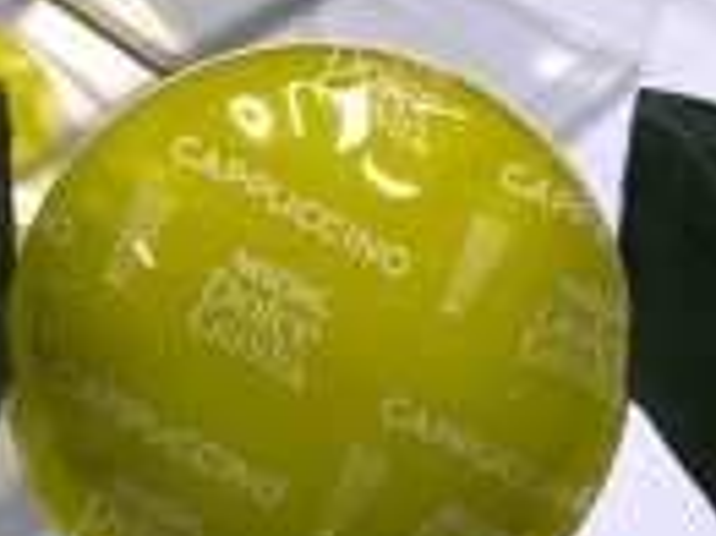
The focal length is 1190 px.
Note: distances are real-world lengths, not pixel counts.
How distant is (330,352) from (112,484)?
19mm

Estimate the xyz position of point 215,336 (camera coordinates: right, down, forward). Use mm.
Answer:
(-10, 5, 86)

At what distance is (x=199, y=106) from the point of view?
0.086 metres

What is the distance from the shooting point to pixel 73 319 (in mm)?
86

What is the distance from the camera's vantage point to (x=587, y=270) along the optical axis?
0.090 meters

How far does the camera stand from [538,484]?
0.090m

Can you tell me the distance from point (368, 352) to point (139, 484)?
0.019 meters

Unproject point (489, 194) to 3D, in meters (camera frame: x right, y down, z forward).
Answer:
(0.009, -0.006, 0.088)

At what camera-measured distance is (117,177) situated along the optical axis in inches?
3.38

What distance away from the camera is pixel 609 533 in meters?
0.261

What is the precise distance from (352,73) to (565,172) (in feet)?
0.057

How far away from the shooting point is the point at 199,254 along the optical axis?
86 millimetres

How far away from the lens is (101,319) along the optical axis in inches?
3.40

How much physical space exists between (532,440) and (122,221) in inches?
1.32

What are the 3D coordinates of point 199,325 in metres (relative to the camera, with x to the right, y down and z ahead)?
(-0.012, 0.004, 0.086)

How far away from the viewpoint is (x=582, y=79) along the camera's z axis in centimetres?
33.0

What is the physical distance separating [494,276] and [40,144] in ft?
0.429
